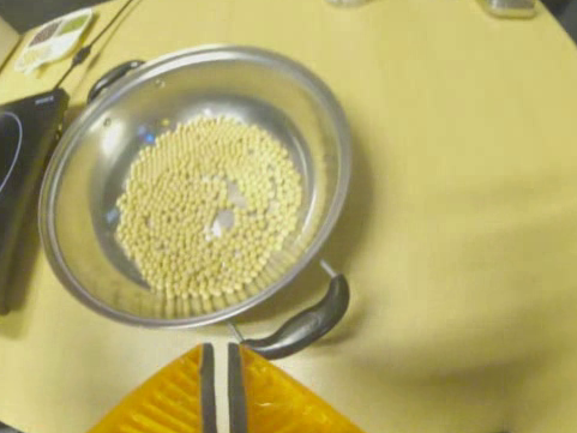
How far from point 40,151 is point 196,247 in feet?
0.76

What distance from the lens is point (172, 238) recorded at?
0.33 m

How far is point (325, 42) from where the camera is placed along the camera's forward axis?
0.40 m

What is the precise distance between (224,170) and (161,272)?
0.12 m

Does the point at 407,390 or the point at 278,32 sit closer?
the point at 407,390

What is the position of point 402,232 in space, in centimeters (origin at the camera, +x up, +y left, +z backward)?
(-1.5, -9.1, -29.5)

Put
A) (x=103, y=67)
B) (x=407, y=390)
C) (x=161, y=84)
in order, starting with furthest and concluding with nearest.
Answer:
(x=103, y=67)
(x=161, y=84)
(x=407, y=390)

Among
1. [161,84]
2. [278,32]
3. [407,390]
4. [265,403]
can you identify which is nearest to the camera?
[265,403]

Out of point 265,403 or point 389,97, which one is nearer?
point 265,403

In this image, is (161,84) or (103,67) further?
(103,67)

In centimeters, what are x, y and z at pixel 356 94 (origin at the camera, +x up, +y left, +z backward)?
(13.5, -7.2, -36.1)

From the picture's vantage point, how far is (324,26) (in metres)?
0.41

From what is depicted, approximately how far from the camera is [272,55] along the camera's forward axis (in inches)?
12.14

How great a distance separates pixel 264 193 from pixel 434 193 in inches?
5.76

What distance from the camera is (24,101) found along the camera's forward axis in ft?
1.32

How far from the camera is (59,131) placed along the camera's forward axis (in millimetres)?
427

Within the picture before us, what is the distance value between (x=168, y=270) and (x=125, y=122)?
6.78 inches

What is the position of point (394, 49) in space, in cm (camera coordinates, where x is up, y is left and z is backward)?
(20.3, -12.4, -37.8)

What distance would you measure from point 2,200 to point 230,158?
0.26m

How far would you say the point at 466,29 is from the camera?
371 millimetres

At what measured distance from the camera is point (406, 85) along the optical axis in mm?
354

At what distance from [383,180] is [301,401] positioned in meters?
0.24

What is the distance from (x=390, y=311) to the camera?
0.891ft
